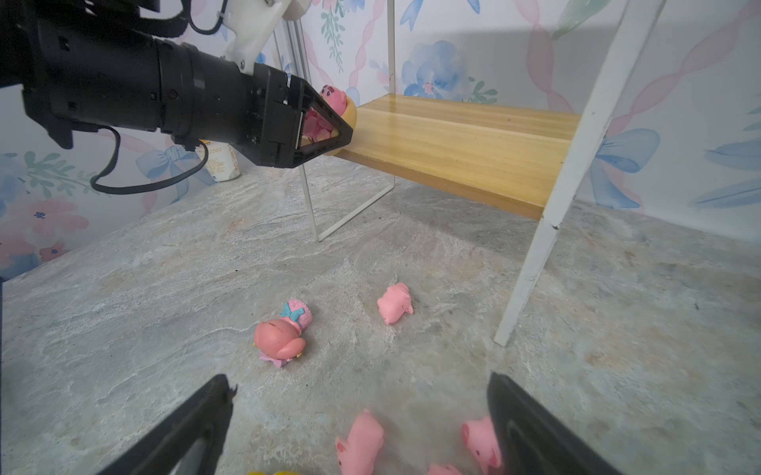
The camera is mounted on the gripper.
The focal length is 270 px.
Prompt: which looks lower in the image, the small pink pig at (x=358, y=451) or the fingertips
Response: The small pink pig at (x=358, y=451)

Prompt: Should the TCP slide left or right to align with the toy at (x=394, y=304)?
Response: Right

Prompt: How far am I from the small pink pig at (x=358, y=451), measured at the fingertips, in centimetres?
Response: About 14.3 cm

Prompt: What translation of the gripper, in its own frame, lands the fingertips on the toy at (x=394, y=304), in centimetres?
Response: Right by 3.3 cm / down by 10.7 cm / forward by 17.3 cm

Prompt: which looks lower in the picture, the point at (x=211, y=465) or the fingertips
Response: The point at (x=211, y=465)

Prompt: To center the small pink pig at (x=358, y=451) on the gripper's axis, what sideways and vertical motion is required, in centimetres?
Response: Left by 0.5 cm / down by 13.4 cm

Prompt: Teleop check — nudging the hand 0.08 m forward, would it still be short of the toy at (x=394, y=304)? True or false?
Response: True

